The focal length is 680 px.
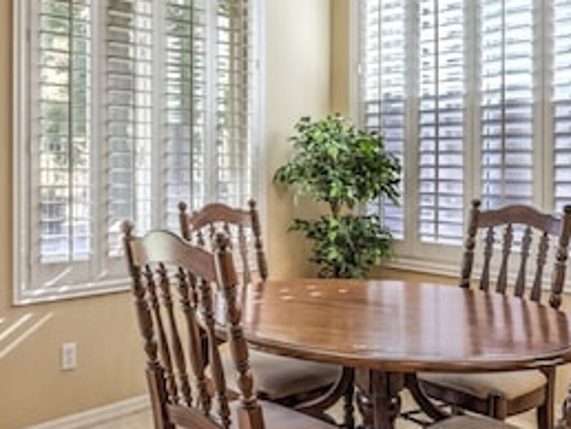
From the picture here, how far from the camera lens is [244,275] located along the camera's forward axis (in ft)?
9.63

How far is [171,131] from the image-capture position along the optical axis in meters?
3.49

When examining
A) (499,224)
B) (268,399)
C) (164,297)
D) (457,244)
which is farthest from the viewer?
(457,244)

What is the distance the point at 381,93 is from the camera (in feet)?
13.8

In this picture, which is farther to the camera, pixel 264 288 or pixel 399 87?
pixel 399 87

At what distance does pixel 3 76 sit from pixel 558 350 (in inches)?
90.6

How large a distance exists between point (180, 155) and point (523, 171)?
5.69 feet

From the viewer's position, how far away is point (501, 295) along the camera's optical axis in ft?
9.10

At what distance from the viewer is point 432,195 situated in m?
4.02

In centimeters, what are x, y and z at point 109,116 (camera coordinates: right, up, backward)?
(-85, 48, -319)

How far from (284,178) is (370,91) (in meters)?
0.79

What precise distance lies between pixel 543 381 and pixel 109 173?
1.99 metres

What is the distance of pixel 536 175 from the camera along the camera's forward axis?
3621mm

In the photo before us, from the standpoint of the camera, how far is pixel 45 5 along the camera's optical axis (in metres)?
2.91

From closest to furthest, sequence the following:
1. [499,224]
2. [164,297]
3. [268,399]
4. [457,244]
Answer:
1. [164,297]
2. [268,399]
3. [499,224]
4. [457,244]

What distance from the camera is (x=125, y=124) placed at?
3.26 meters

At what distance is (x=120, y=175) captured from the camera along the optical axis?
10.7 feet

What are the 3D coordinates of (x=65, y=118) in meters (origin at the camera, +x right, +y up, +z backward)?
(-1.02, 0.44, -3.02)

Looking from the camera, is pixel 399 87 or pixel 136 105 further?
pixel 399 87

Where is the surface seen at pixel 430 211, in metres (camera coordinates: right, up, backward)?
(0.79, 0.03, -4.04)

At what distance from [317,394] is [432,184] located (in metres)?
1.78

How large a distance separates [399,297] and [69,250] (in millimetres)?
1501

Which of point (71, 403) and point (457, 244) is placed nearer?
point (71, 403)
